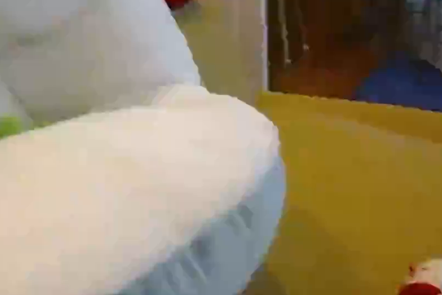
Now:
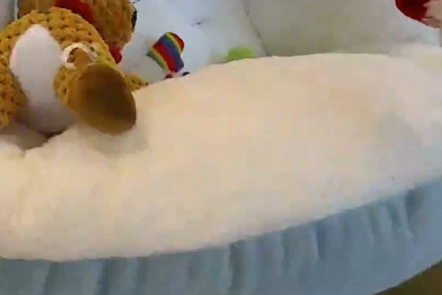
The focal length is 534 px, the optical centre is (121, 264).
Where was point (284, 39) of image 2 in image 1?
[46, 101]
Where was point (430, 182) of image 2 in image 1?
[213, 223]
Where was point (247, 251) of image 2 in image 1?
out of view
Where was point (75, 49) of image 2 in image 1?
out of view
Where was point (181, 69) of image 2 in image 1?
out of view
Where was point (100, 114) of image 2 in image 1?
out of view
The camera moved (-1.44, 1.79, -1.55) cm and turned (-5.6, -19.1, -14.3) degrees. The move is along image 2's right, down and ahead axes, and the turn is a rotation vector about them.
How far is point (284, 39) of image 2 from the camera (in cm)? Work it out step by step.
Same point in image 1: (46, 101)
Lens distortion: too large to triangulate
Estimated depth ≈ 51.2 cm
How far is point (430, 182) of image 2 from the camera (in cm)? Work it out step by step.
Same point in image 1: (213, 223)
Lens distortion: too large to triangulate
Estimated depth ≈ 25.6 cm
